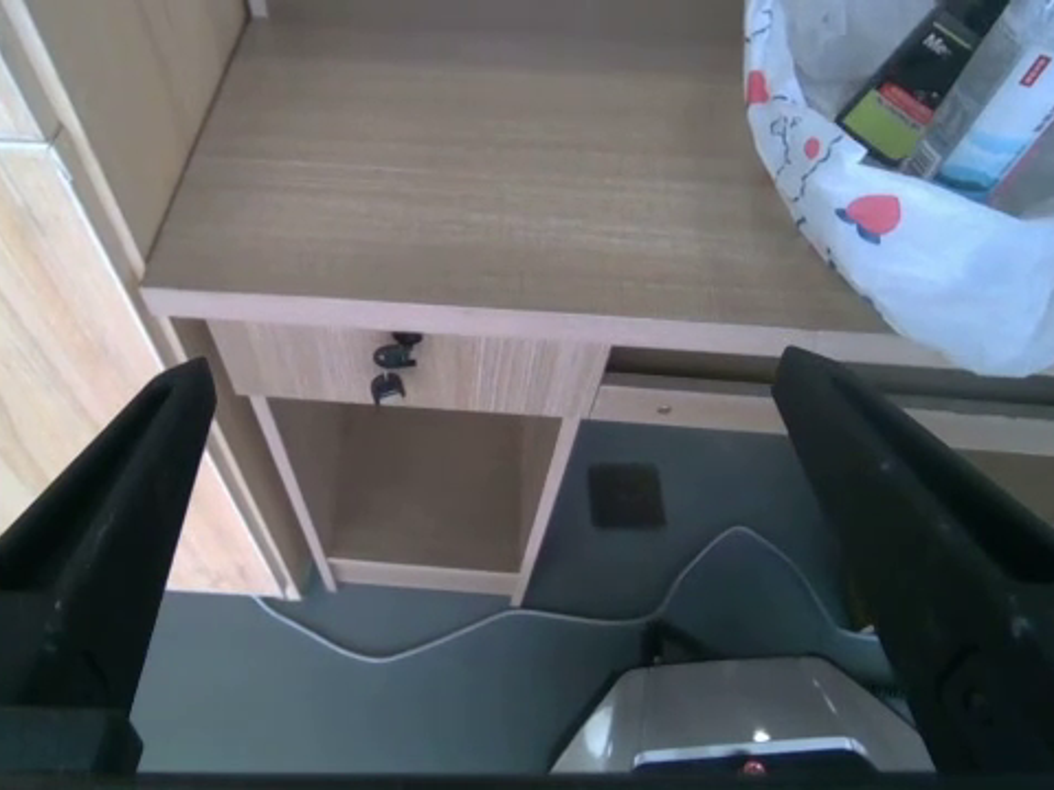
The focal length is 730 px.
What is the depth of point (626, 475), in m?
1.185
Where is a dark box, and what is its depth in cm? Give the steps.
Position in the image: (910, 84)
Endpoints: (901, 46), (948, 89)
Span in the image = √((948 − 901)² + (89 − 46)²) = 64 px
Actual span ≈ 3.9 cm
Depth = focal length × actual span ÷ span in the image = 730 × 3.9 ÷ 64 = 44.5 cm
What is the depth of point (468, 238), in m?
0.492
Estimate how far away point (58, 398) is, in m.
0.591
